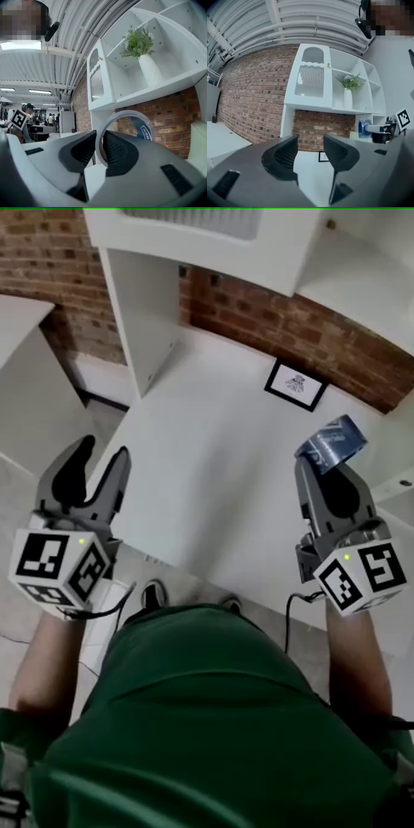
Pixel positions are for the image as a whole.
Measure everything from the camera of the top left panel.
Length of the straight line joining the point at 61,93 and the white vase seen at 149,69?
4.06 m

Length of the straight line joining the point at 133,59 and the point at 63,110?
2.64 m

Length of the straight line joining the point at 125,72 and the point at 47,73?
2.84 m

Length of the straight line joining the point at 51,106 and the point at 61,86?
2.53 m

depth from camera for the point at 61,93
3.18 m

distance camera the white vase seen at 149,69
0.21 m

